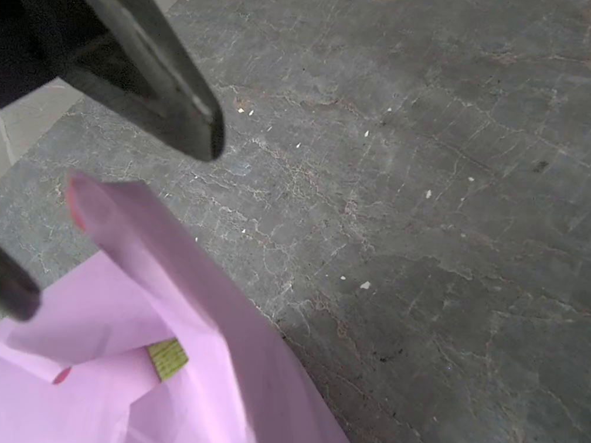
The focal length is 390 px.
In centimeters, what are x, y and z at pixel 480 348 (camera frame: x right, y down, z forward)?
(9.7, 6.3, 19.7)

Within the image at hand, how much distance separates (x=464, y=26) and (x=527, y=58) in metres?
0.06

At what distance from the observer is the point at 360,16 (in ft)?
1.21

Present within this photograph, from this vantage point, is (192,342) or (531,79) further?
(531,79)

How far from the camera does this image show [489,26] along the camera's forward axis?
294 millimetres

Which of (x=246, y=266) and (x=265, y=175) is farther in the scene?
(x=265, y=175)

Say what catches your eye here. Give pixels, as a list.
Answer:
- flat olive-green gift box (167,358)

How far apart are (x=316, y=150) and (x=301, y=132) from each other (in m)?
0.03

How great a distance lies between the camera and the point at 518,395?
0.18 meters

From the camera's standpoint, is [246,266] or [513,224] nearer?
[513,224]

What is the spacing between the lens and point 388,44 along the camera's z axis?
33.4cm

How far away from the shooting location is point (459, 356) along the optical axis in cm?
20.0

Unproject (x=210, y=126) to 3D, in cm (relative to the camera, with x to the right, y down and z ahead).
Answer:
(-1.7, -1.7, 8.1)

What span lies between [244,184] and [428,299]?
17.8 centimetres

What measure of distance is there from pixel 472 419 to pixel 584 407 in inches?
1.94

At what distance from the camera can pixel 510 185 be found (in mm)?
231

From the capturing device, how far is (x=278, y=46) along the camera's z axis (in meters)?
0.40

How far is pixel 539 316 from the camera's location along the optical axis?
0.630 feet
